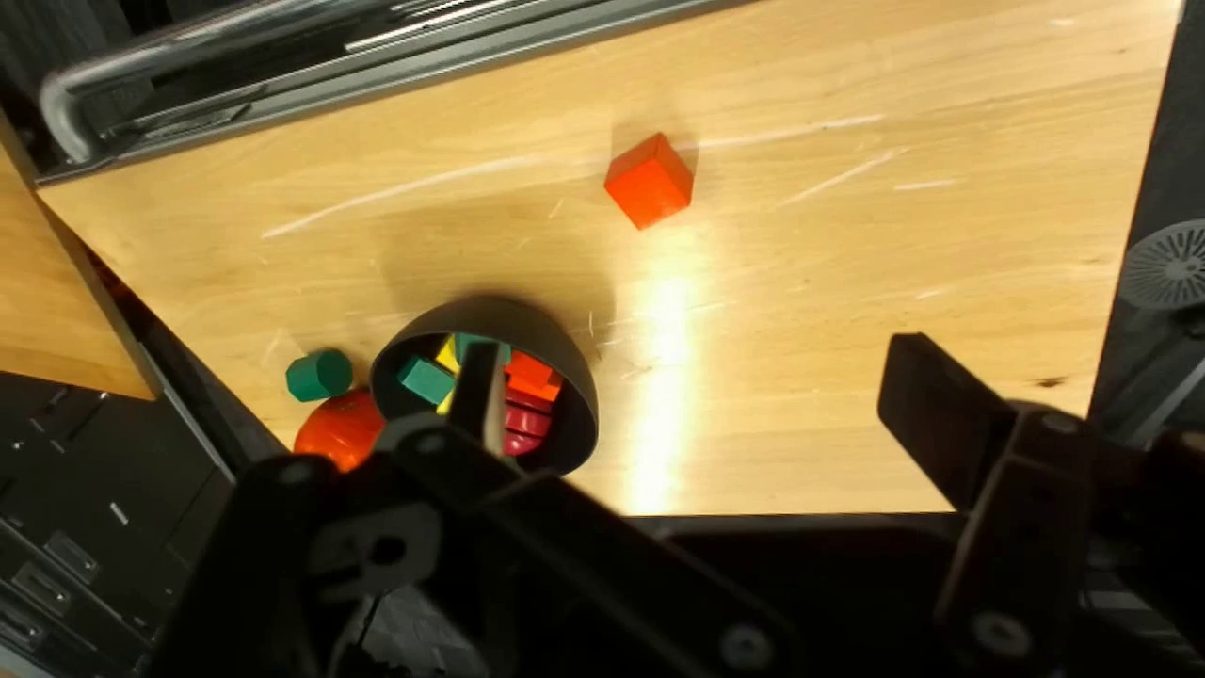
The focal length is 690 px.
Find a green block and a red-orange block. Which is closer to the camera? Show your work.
Green block: pixel (319, 374), depth ≈ 57.4 cm
Red-orange block: pixel (649, 184), depth ≈ 38.9 cm
Compare the depths: 38.9 < 57.4
Closer to the camera: red-orange block
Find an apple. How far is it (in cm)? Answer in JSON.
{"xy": [339, 426], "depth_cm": 59.2}
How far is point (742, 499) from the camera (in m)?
0.616
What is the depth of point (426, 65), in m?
0.414
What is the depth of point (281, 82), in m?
0.470
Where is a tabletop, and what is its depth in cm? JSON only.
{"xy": [848, 246], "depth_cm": 42.1}
